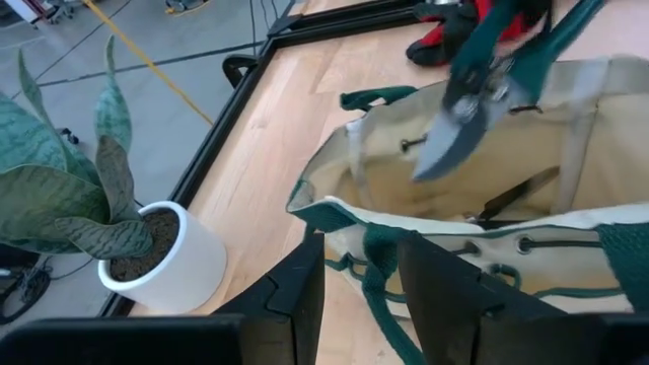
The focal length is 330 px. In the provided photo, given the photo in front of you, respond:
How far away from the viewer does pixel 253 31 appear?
2.915 m

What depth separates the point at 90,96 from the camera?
9.628 ft

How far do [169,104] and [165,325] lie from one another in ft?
9.311

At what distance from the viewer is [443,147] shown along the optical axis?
201 mm

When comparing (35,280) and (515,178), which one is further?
(35,280)

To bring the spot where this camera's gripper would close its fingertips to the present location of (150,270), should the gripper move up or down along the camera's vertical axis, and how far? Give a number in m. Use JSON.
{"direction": "down", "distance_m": 0.056}

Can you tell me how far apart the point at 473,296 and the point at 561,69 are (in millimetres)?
194

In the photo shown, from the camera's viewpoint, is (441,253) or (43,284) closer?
(441,253)

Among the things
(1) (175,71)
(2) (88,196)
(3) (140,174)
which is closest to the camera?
(2) (88,196)

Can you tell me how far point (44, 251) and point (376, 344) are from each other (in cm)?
26.5

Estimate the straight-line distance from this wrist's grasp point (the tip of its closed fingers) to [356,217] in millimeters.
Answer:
33

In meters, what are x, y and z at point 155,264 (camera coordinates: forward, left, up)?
(0.293, 0.154, -0.070)

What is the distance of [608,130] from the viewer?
189mm

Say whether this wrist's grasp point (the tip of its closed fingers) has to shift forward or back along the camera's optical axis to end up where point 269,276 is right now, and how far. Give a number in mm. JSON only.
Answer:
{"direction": "back", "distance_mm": 35}

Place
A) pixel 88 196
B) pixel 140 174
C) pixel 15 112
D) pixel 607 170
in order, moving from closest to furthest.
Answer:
pixel 607 170 < pixel 88 196 < pixel 15 112 < pixel 140 174

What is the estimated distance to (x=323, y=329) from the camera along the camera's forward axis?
0.280 meters

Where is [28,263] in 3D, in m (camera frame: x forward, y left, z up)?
(1.888, 1.733, -0.450)

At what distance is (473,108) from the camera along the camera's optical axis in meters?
0.188

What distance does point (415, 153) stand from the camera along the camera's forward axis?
0.705ft

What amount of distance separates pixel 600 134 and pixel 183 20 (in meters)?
4.361

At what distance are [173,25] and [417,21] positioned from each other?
3.974 meters

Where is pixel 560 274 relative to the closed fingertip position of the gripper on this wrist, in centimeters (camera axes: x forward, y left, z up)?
(2.8, -8.9, -1.8)

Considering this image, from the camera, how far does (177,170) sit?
197.1 cm

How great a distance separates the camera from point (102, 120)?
0.875 ft

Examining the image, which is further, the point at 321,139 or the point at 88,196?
the point at 321,139

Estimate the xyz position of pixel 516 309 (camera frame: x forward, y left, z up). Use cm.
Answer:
(5.8, -3.4, -2.2)

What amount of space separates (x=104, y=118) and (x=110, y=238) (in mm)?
98
